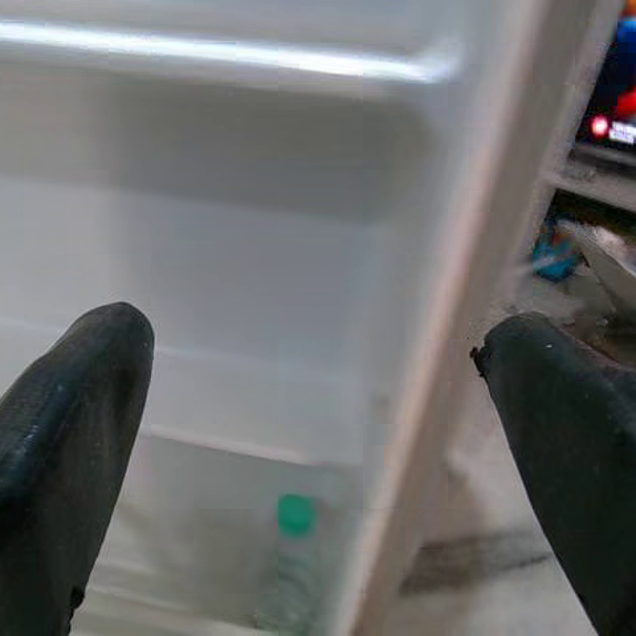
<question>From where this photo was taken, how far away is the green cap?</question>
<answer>approximately 39.7 centimetres</answer>
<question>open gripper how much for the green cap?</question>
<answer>approximately 3.0 centimetres</answer>
